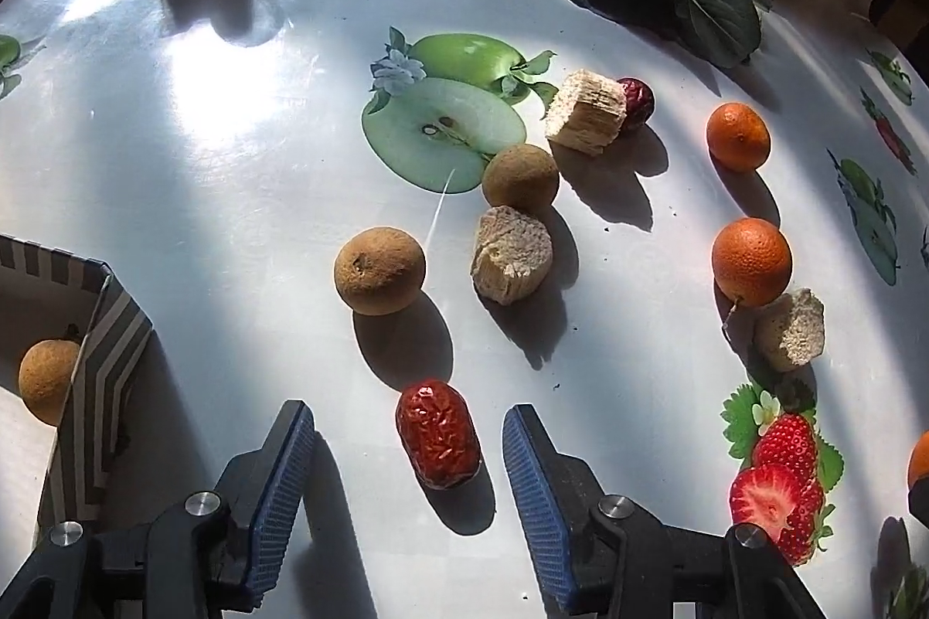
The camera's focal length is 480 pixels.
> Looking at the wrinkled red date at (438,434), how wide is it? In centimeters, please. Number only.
1.8
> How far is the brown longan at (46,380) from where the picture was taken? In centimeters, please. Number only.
9.7
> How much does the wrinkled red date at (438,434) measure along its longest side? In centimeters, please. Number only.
2.8
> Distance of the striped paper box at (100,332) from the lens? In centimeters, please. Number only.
9.8
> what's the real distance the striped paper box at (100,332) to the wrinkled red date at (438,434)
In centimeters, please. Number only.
8.7
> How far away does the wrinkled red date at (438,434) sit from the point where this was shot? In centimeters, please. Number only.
11.3
